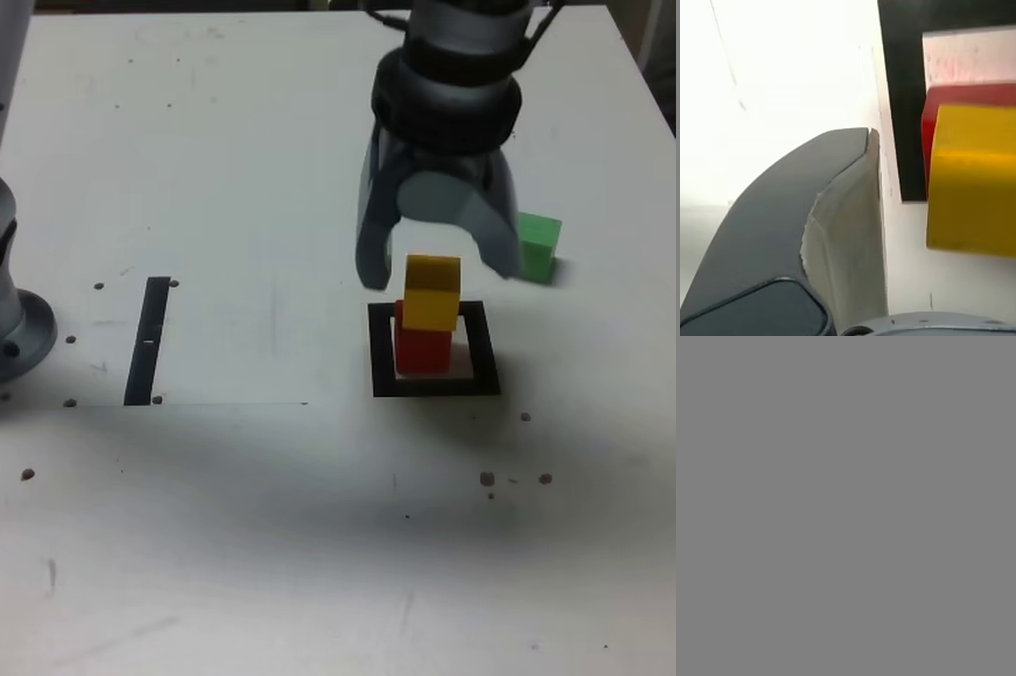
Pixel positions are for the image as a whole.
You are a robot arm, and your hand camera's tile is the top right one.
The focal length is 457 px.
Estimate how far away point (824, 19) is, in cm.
20.7
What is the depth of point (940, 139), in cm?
14.9
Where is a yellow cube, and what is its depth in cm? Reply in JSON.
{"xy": [993, 179], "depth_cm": 14.3}
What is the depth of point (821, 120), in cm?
23.3
